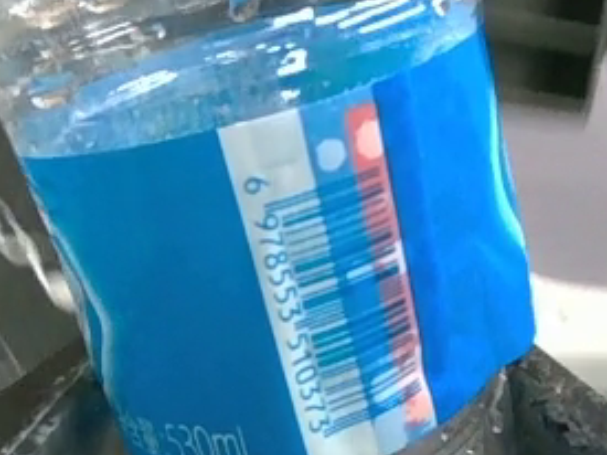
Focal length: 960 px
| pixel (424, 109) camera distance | 0.10 m |
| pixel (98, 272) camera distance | 0.10 m |
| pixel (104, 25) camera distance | 0.10 m |
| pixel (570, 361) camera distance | 0.56 m |
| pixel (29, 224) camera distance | 0.52 m |
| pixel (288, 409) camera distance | 0.10 m |
